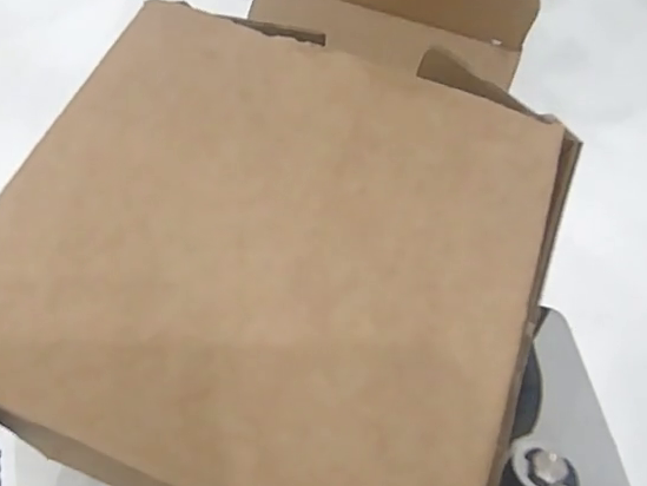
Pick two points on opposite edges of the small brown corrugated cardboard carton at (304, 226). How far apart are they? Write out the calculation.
Real size ~ 8.5 cm
Opposite edges: (60, 116), (530, 328)
Size in the image = sqrt((530 - 60)**2 + (328 - 116)**2) = 516 px
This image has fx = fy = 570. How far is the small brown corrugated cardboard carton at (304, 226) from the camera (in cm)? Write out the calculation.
Depth = focal length * real size / size in the image = 570 * 8.5 / 516 = 9.4 cm
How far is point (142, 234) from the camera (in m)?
0.09
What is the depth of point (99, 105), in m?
0.10
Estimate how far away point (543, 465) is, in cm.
8.1
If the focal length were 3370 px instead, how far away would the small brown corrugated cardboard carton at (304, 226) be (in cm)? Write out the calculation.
Depth = focal length * real size / size in the image = 3370 * 8.5 / 516 = 55.5 cm
